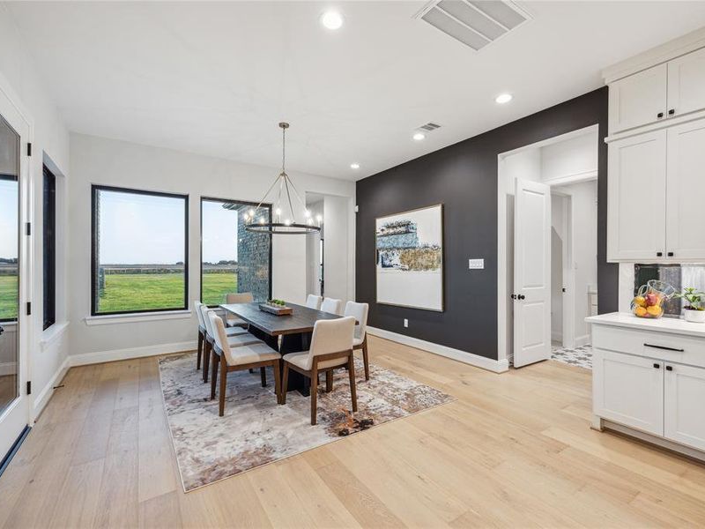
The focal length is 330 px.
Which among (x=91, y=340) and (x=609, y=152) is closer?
(x=609, y=152)

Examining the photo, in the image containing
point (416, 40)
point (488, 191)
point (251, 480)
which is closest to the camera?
point (251, 480)

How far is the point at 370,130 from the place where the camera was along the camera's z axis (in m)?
4.11

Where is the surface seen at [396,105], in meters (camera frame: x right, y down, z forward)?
(0.45, -1.66, 3.47)

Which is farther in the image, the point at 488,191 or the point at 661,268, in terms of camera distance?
the point at 488,191

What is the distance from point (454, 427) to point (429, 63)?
2.97 metres

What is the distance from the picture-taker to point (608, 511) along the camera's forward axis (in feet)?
5.84

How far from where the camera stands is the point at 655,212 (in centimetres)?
260

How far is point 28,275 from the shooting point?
2.53 m

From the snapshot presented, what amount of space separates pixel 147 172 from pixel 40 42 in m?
2.26

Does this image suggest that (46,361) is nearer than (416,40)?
No

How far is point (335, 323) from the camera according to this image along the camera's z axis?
2.74m

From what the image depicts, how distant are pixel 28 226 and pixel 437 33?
3.41 metres

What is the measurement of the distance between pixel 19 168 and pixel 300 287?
3.95m

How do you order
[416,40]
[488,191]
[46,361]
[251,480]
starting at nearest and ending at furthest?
[251,480]
[416,40]
[46,361]
[488,191]

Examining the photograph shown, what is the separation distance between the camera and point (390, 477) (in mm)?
2053

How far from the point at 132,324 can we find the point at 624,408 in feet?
17.8

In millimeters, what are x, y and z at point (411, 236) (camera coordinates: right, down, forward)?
(952, -447, 5343)

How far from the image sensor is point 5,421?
7.13 feet

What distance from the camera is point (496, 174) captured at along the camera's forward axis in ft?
13.5

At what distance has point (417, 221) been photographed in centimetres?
524

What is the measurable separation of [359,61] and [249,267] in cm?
375

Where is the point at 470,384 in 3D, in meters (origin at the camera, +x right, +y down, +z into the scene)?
(1.28, 1.31, 3.63)
